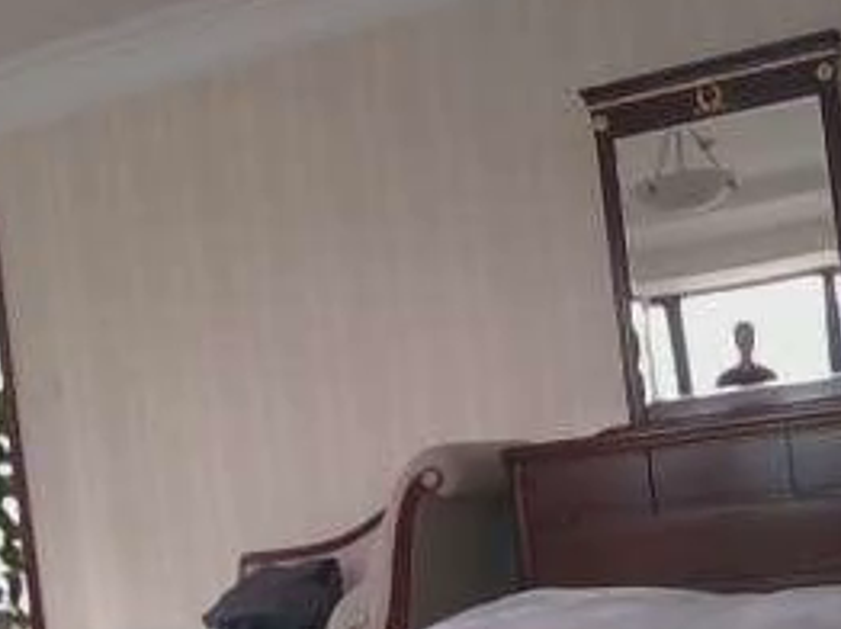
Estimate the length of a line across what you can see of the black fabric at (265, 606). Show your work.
Physical span ≈ 39.4 cm
Opposite edges: (206, 612), (337, 599)
Span in the image = √((337 - 206)² + (612 - 599)²) = 132 px
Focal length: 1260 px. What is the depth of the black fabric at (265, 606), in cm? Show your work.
Distance from the camera = focal length × physical span / span in the image = 1260 × 39.4 / 132 = 376.1 cm
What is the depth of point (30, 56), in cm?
444.2
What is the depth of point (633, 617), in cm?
140.3
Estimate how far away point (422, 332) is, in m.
4.000
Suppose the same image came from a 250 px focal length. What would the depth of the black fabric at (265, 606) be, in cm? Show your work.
Distance from the camera = focal length × physical span / span in the image = 250 × 39.4 / 132 = 74.6 cm
